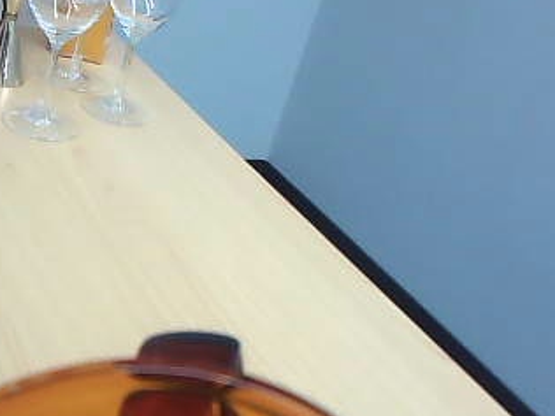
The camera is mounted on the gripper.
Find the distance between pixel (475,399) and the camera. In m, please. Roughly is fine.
about 0.62 metres
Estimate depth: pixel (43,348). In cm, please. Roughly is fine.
about 51 centimetres
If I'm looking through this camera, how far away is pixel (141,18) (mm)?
about 838 millimetres
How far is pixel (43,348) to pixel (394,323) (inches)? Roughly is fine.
about 12 inches
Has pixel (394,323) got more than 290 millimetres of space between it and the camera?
yes
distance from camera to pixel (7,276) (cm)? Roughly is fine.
about 57 centimetres
